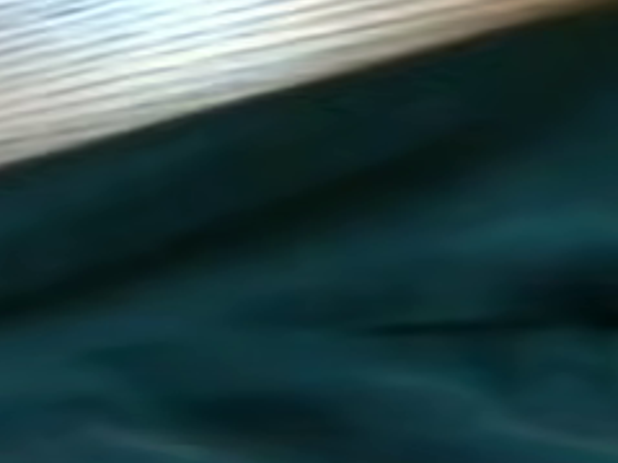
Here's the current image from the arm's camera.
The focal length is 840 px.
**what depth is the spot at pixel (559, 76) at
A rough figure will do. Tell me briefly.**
The distance between the lens and the spot at pixel (559, 76) is 16 cm.

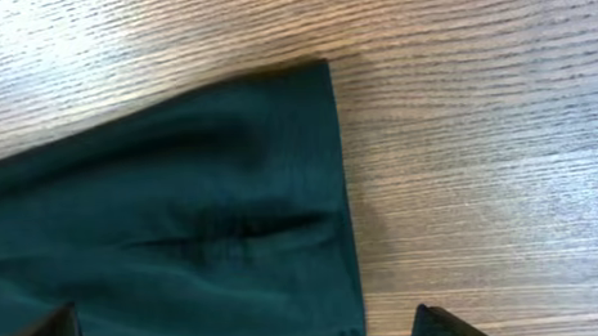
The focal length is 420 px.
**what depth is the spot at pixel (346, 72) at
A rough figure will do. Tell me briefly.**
The distance between the lens and the spot at pixel (346, 72) is 16 cm.

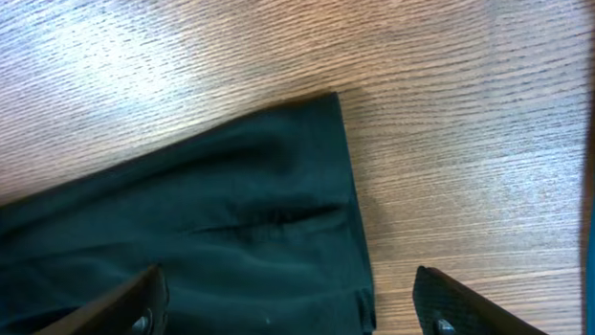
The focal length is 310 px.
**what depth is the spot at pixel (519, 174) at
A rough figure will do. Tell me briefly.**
The distance between the lens and the spot at pixel (519, 174) is 17 cm.

